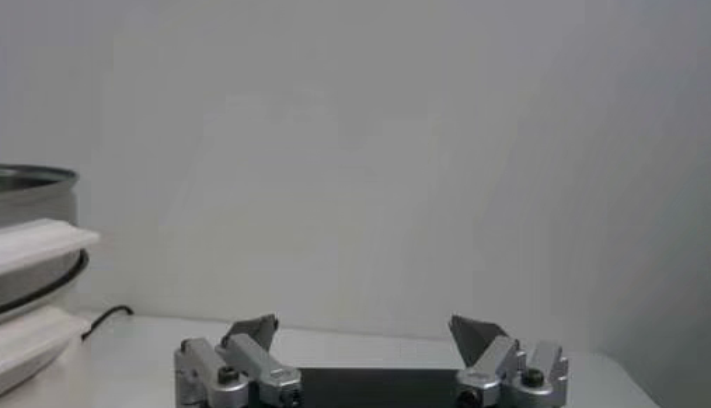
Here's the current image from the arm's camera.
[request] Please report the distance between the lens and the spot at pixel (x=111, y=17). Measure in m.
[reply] 0.568 metres.
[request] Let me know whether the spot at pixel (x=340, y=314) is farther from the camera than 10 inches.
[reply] Yes.
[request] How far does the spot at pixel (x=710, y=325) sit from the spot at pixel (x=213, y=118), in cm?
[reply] 64.3 centimetres.
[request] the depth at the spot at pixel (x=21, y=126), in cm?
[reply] 60.1 centimetres.
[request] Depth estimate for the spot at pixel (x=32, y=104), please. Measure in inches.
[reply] 23.4 inches.
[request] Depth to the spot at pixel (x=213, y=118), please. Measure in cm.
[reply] 57.1 centimetres.
